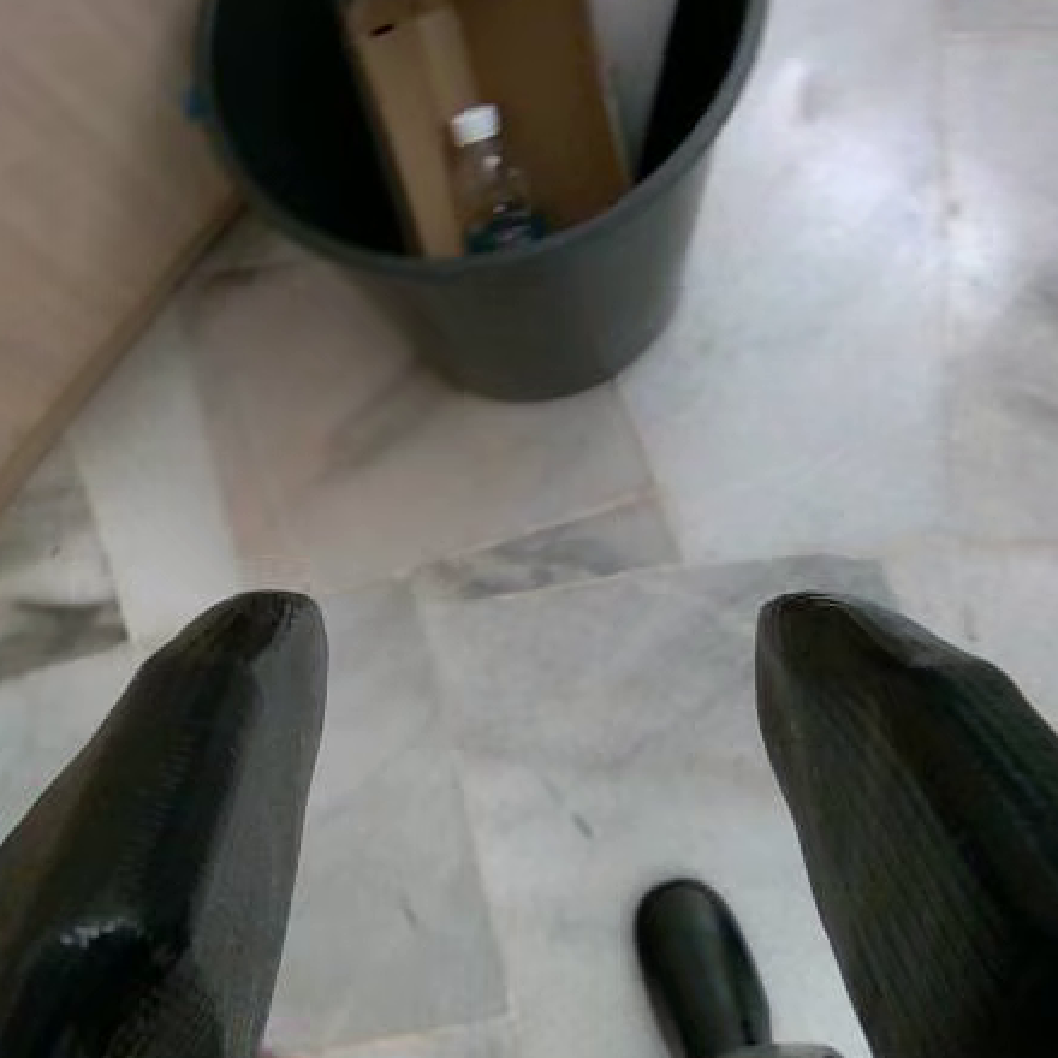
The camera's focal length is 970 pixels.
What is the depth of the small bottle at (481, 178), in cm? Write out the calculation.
Physical span ~ 4.5 cm
Opposite edges: (457, 184), (521, 171)
Apparent span = sqrt((521 - 457)**2 + (184 - 171)**2) = 65 px
Depth = focal length * physical span / apparent span = 970 * 4.5 / 65 = 67.2 cm
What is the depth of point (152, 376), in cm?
82.7
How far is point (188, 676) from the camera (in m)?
0.07
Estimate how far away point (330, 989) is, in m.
0.68
